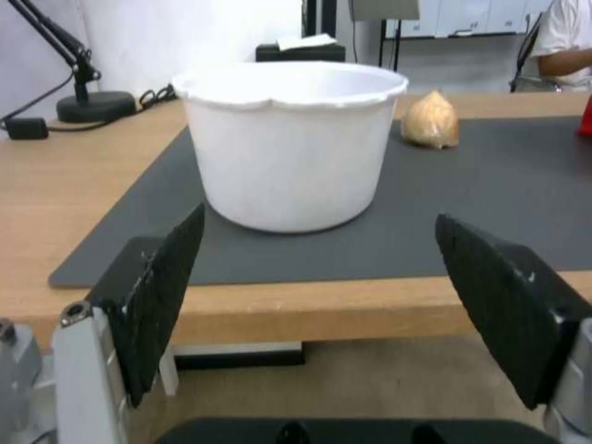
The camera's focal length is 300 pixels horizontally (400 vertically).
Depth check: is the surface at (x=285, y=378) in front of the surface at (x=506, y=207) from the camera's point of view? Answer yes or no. no
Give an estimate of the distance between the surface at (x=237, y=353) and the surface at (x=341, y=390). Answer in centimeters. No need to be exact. about 39 centimeters
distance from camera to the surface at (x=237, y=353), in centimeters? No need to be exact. about 110 centimeters
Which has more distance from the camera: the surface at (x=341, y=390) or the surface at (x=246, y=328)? the surface at (x=341, y=390)
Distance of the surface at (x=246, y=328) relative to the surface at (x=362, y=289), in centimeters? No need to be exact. about 9 centimeters
